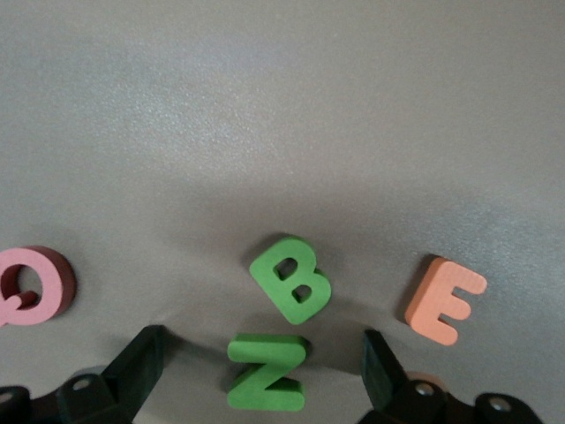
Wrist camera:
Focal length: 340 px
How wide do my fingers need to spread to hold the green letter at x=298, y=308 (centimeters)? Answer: 3.2 cm
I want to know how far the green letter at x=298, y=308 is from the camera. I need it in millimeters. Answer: 133 mm
